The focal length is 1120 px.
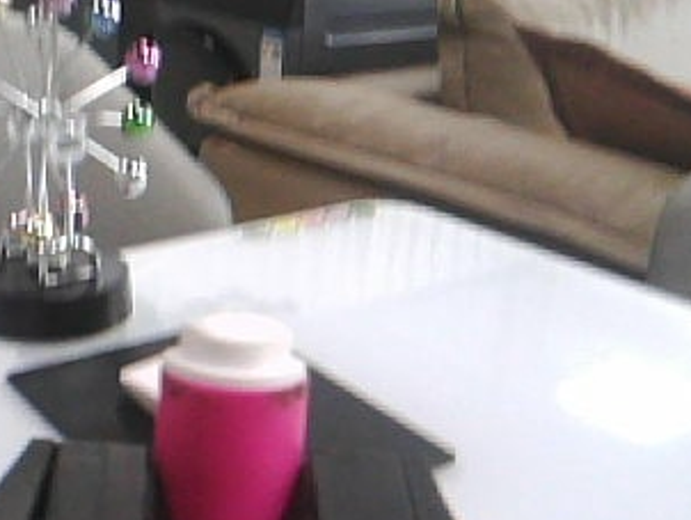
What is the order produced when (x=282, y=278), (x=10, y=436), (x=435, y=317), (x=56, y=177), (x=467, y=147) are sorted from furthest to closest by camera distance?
(x=467, y=147) → (x=282, y=278) → (x=435, y=317) → (x=56, y=177) → (x=10, y=436)

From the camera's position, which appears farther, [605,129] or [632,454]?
[605,129]

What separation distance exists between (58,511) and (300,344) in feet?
1.951

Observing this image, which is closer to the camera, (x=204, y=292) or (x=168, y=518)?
(x=168, y=518)

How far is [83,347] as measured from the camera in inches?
26.38

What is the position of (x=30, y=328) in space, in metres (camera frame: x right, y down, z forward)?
(-0.192, 0.042, 0.670)

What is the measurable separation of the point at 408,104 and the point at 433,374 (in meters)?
0.989

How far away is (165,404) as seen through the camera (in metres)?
0.109

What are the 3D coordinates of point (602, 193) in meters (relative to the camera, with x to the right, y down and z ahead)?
(0.291, -0.075, 1.323)

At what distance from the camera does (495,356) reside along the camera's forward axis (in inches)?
27.60

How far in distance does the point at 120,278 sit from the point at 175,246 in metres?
0.142

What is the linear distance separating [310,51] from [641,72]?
67.7 centimetres

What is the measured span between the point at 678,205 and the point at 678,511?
50.7cm

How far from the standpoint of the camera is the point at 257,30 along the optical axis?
1.986 metres

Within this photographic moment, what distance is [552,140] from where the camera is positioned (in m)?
1.479

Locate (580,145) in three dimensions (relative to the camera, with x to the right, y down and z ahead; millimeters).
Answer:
(299, -147, 1490)

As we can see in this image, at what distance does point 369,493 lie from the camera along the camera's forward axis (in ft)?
0.345

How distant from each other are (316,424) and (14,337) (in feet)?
0.678

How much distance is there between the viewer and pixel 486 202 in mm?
1414

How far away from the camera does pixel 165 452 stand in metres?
0.108

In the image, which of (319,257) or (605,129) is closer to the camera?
(319,257)

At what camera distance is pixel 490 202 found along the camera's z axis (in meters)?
1.412

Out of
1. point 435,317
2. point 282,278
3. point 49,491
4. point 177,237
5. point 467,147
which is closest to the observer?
point 49,491
